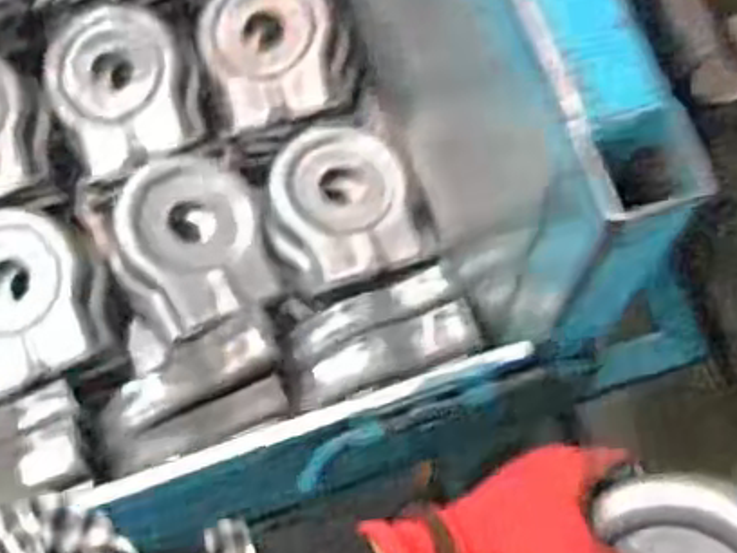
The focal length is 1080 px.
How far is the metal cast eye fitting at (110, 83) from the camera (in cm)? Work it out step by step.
Endpoints: (85, 11), (152, 158)
Real size ≈ 11.6 cm
Apparent size = √((152 - 85)² + (158 - 11)²) = 162 px
Distance = focal length × real size / apparent size = 1080 × 11.6 / 162 = 77.3 cm
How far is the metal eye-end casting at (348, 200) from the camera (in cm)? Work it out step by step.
Endpoints: (312, 126), (367, 283)
Real size ≈ 11.6 cm
Apparent size = √((367 - 312)² + (283 - 126)²) = 166 px
Distance = focal length × real size / apparent size = 1080 × 11.6 / 166 = 75.5 cm
